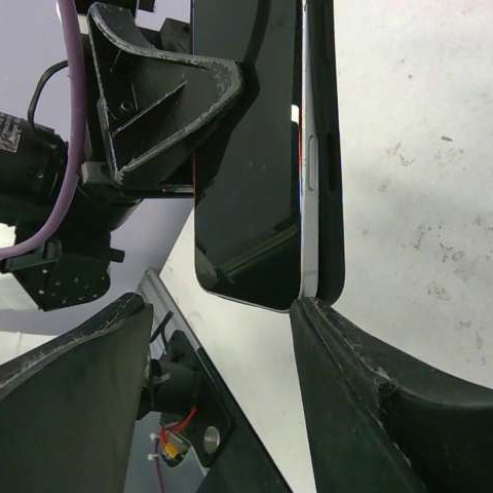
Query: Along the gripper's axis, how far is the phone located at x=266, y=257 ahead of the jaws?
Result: 2.0 cm
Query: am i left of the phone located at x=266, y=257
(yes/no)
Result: yes
